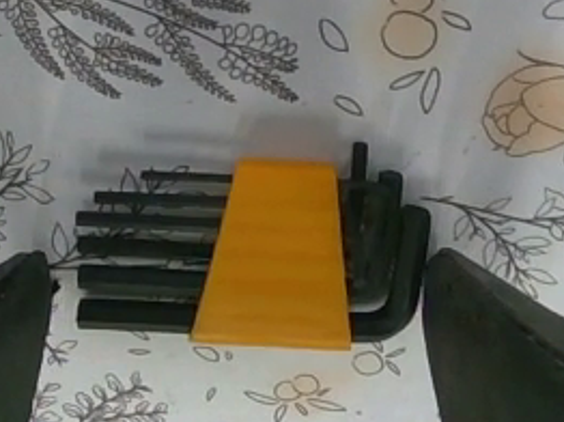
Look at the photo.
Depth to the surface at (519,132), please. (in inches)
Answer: approximately 5.6 in
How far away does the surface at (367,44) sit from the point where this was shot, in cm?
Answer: approximately 13.4 cm
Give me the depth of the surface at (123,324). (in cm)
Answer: approximately 15.0 cm
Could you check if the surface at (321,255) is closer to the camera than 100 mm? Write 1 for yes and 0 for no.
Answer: 0
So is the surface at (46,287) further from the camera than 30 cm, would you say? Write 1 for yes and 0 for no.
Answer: 0
